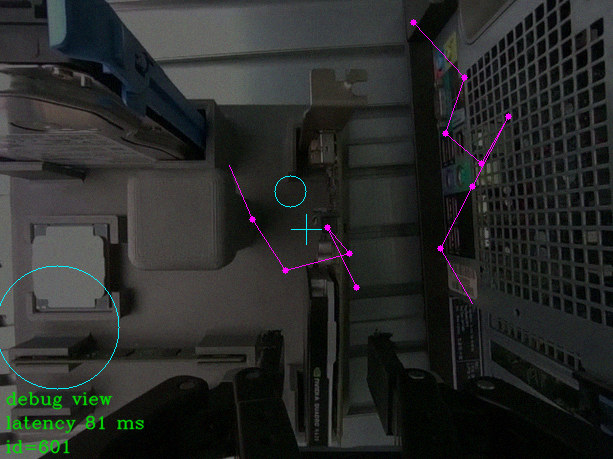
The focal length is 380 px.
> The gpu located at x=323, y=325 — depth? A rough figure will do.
0.17 m
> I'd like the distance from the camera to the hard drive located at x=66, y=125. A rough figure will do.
0.13 m
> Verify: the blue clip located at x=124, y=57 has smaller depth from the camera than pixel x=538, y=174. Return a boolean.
true
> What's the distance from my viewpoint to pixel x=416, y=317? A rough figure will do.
0.25 m
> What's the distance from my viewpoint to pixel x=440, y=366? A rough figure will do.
0.24 m
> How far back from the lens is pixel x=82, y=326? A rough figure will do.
0.24 m
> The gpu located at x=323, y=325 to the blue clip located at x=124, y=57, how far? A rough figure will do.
0.13 m
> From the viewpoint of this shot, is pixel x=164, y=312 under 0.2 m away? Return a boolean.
false
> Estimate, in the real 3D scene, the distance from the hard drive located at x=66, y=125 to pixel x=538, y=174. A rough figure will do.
0.18 m
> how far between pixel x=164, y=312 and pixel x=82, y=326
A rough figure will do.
0.05 m
